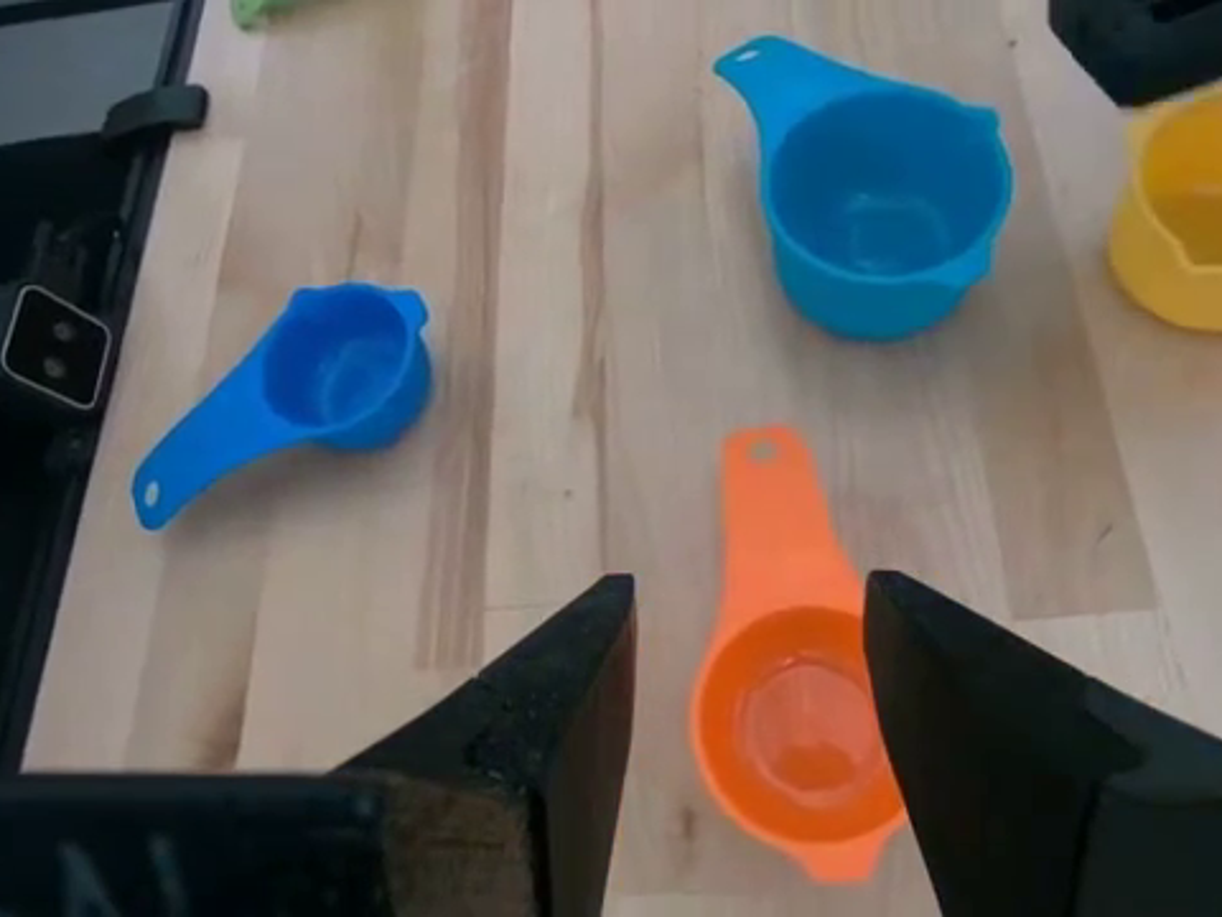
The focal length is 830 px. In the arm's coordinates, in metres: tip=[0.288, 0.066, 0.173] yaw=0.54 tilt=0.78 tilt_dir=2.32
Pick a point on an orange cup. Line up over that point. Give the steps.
Orange cup: at (798, 701)
Spot straight below the gripper: (809, 723)
Error right in the picture: about -0.004 m
Error up in the picture: about 0.007 m
Picture right, in the arm's axes = (cos(yaw), sin(yaw)) = (cos(0.54), sin(0.54)) = (0.858, 0.514)
Picture up, in the arm's axes = (-sin(yaw), cos(yaw)) = (-0.514, 0.858)
Move = error right * picture right + error up * picture up = -0.004 * (0.858, 0.514) + 0.007 * (-0.514, 0.858) = (-0.007, 0.004) m
Goal = tip + move = (0.288, 0.066) + (-0.007, 0.004) = (0.281, 0.070) m
Distance to move = sqrt((-0.007)^2 + 0.004^2) = 0.008 m
Lined up to begin with (within 0.02 m)? 0.008 < 0.02, so yes
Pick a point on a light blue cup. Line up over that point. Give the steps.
Light blue cup: at (879, 205)
Spot straight below the gripper: (809, 723)
Error right in the picture: about 0.040 m
Error up in the picture: about 0.197 m
Picture right, in the arm's axes = (cos(yaw), sin(yaw)) = (cos(0.54), sin(0.54)) = (0.858, 0.514)
Picture up, in the arm's axes = (-sin(yaw), cos(yaw)) = (-0.514, 0.858)
Move = error right * picture right + error up * picture up = 0.040 * (0.858, 0.514) + 0.197 * (-0.514, 0.858) = (-0.067, 0.190) m
Goal = tip + move = (0.288, 0.066) + (-0.067, 0.190) = (0.221, 0.256) m
Distance to move = sqrt((-0.067)^2 + 0.190^2) = 0.201 m
Lined up to begin with (within 0.02 m)? 0.201 >= 0.02, so no
